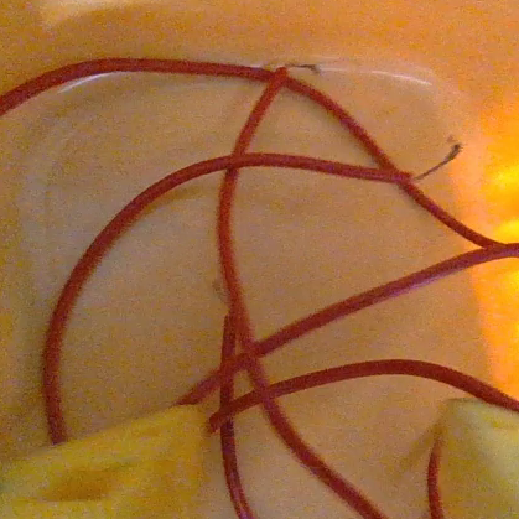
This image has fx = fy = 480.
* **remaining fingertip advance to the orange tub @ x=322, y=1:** 5.9 centimetres
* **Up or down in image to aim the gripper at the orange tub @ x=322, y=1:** up
